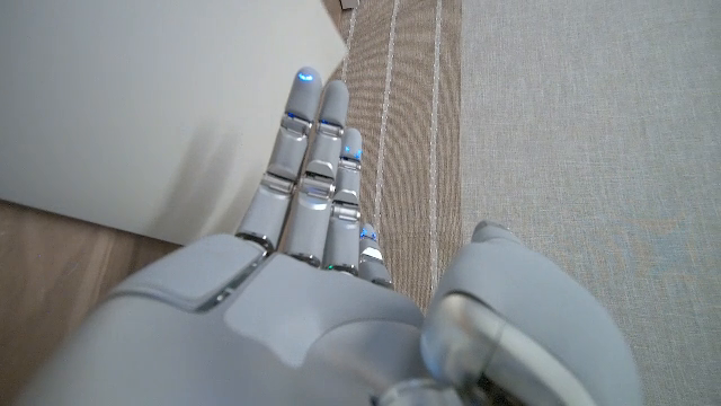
Checking point <201, 152> against point <492, 354>, the farther from the camera turns out to be point <201, 152>.
The range from the camera to point <145, 227> is 0.192 m.
The camera is separated from point <135, 243> by 0.186 m.
In camera coordinates, point <258, 206> has a depth of 0.098 m.
The distance from the camera to point <238, 111> is 0.293 m.
The range from the camera to point <236, 102> is 0.290 m.
The distance from point <236, 102> to point <201, 152> is 0.081 m.
